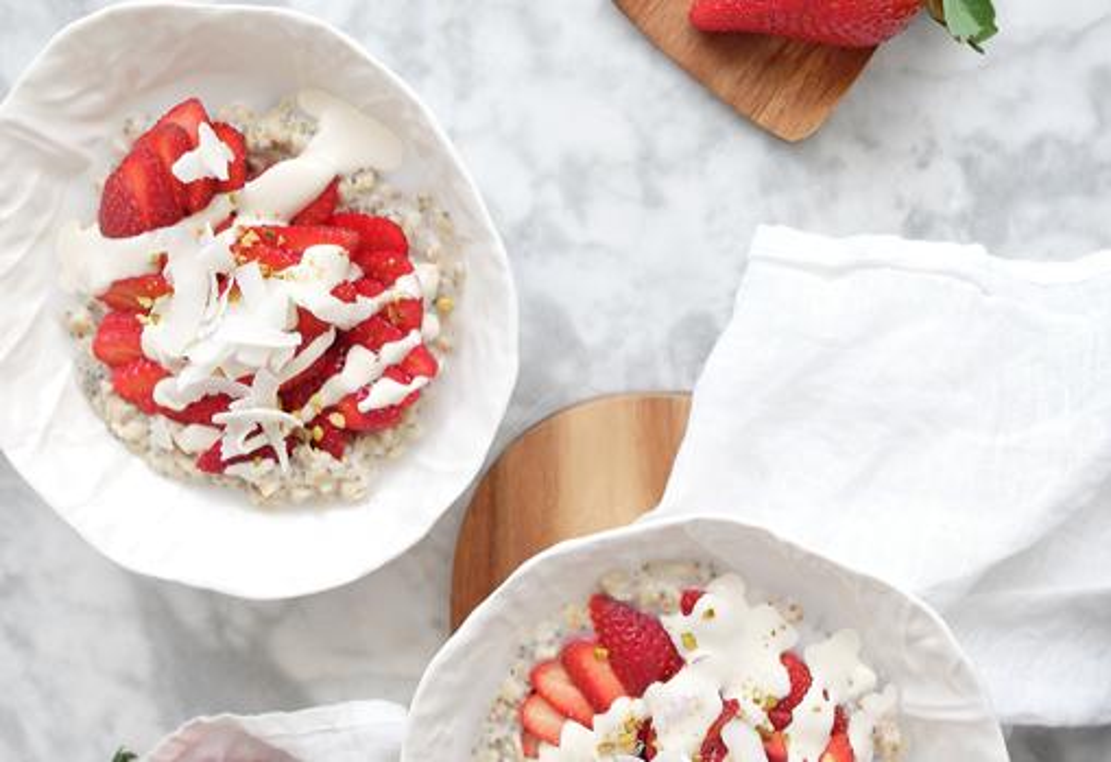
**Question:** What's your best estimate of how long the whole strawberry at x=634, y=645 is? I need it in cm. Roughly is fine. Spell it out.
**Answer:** Four centimetres

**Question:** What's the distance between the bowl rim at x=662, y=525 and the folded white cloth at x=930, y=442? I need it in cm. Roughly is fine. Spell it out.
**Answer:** Fifteen centimetres

